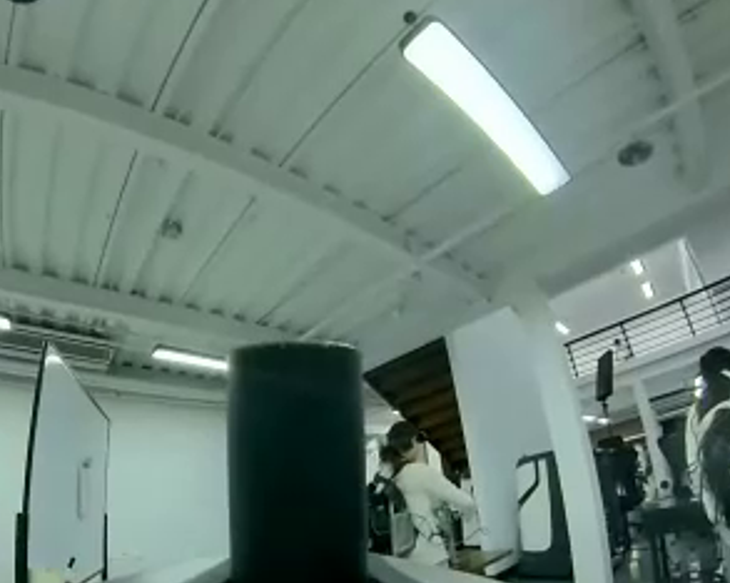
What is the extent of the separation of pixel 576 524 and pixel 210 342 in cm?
350.7

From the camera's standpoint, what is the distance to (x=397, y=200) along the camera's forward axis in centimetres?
242.5

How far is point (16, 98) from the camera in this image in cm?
115.0

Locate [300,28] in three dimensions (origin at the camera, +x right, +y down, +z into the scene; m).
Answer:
(-0.233, -1.103, 1.459)

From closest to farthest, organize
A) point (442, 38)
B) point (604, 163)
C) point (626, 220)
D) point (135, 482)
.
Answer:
point (442, 38) → point (604, 163) → point (626, 220) → point (135, 482)

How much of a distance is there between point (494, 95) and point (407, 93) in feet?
1.51

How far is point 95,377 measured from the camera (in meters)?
3.19

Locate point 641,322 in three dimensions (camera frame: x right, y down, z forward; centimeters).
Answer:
(541.2, 38.1, 671.0)

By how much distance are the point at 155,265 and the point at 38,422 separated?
72.86 inches

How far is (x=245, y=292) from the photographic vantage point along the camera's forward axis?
302.6cm

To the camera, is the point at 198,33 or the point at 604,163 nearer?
the point at 198,33

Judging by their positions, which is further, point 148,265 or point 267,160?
point 148,265

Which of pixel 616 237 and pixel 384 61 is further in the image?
pixel 616 237

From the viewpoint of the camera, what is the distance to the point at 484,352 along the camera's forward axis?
366.2 cm

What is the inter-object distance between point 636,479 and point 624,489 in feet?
0.94

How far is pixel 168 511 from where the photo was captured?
3272 mm

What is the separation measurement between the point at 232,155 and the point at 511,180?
167.2 centimetres

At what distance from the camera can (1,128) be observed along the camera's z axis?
4.511ft

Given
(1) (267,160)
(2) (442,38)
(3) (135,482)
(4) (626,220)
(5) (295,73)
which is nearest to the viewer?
(2) (442,38)

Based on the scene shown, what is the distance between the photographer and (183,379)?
402.5 cm

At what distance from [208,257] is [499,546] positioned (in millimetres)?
3270

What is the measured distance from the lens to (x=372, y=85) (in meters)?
1.75

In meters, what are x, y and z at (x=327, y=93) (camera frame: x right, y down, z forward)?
(-0.155, -0.942, 1.747)
